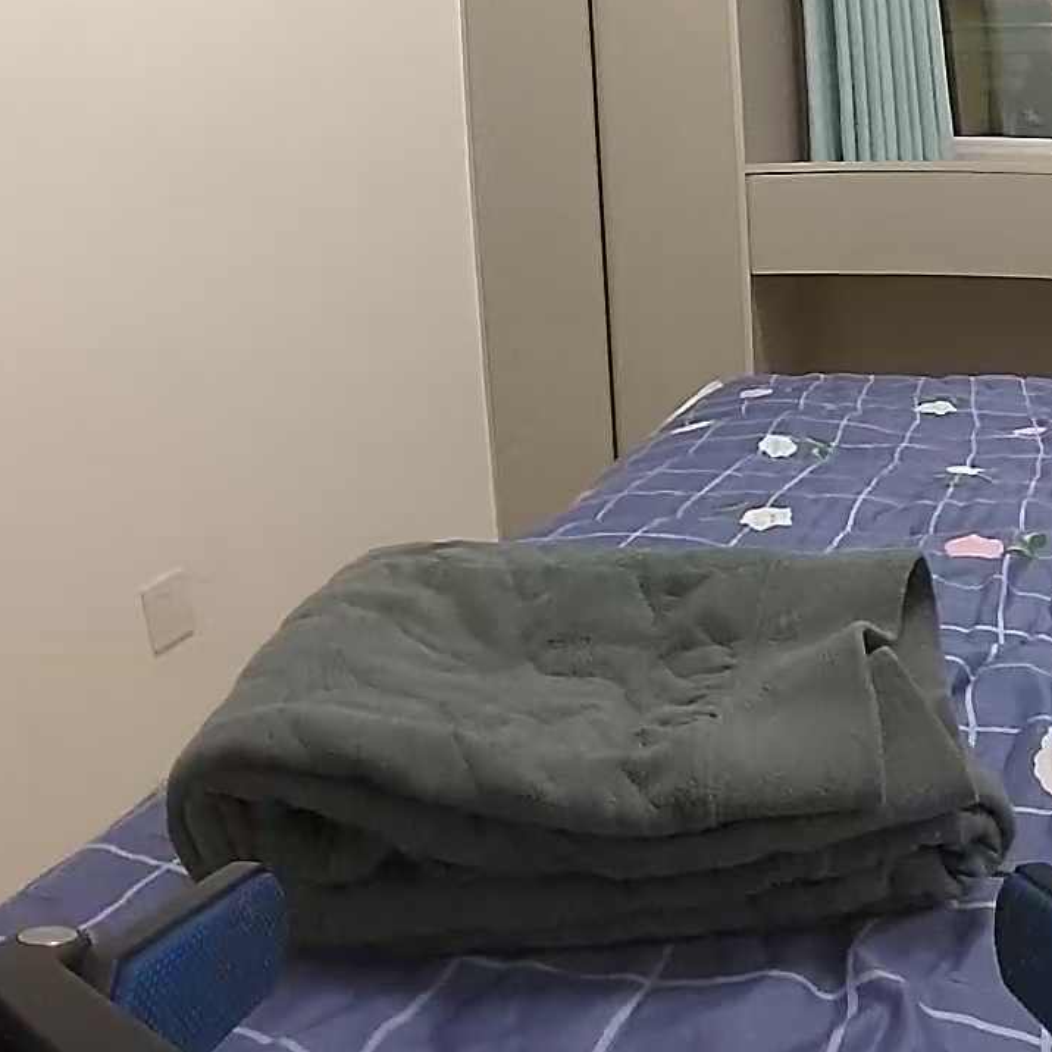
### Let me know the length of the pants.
Taking its longest dimension, the pants measures about 24.1 centimetres.

